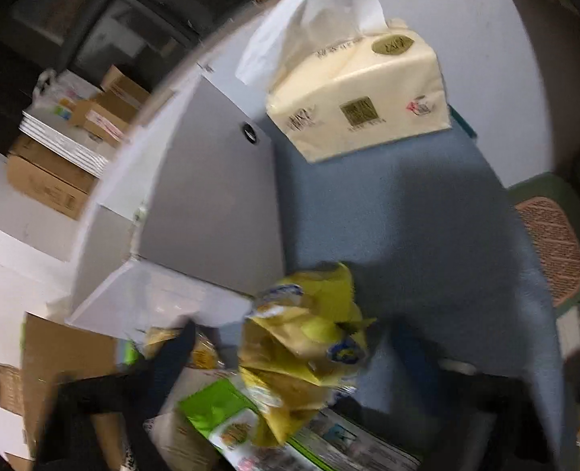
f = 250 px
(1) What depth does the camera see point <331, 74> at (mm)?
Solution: Approximately 141 mm
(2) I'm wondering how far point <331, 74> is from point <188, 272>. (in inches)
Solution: Approximately 6.0 in
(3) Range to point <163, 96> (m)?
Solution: Approximately 0.295 m
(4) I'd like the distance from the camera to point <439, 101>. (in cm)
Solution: Approximately 13.3 cm
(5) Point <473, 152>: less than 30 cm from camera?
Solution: Yes
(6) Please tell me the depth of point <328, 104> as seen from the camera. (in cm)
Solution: Approximately 15.7 cm
